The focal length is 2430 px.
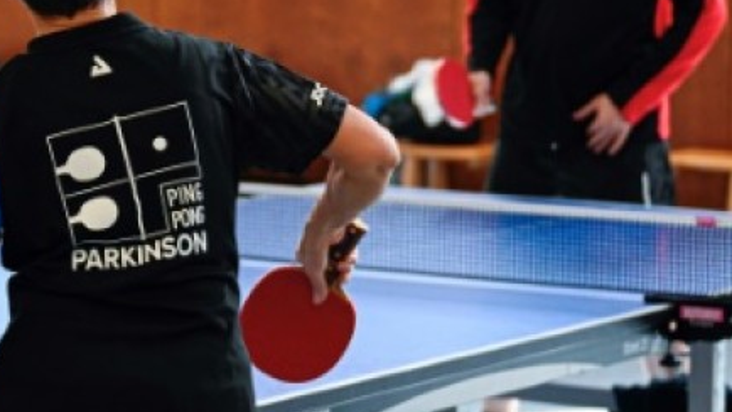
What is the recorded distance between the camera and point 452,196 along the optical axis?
485 centimetres

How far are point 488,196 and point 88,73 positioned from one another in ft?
8.64

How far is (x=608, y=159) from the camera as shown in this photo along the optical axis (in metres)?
5.76

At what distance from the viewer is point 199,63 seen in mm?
2839

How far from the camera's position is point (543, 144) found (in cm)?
582

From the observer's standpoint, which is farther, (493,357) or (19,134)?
(493,357)

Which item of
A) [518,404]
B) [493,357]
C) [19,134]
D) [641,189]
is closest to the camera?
[19,134]

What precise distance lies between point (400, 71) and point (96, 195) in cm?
830

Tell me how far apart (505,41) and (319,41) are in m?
5.26

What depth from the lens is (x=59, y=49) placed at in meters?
2.78

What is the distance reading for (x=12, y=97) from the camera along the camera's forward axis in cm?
278

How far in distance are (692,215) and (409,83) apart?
226 inches

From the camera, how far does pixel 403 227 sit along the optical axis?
16.6 feet

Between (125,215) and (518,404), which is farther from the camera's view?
(518,404)

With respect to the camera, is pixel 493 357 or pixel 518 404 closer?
pixel 493 357

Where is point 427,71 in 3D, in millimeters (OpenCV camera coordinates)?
(262, -573, 10390)

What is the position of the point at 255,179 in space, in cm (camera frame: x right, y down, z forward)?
(-50, -12, 1095)

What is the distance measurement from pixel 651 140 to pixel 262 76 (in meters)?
3.01

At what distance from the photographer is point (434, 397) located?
3.52 metres

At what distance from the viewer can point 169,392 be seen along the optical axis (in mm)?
2779

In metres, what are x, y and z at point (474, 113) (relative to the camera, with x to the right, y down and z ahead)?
(0.26, -0.22, 5.85)

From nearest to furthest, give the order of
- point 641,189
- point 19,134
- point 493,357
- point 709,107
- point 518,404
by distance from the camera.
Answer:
point 19,134
point 493,357
point 641,189
point 518,404
point 709,107

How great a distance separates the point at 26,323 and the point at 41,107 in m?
0.26
